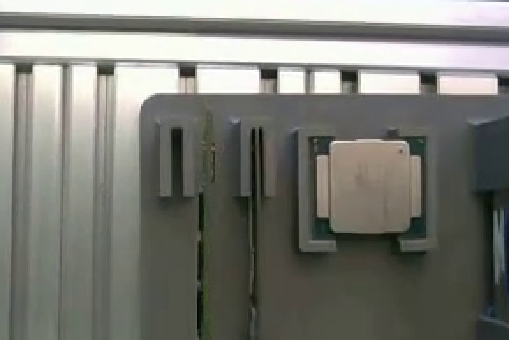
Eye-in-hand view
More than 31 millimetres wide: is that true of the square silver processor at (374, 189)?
Yep.
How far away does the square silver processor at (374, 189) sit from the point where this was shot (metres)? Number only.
0.320
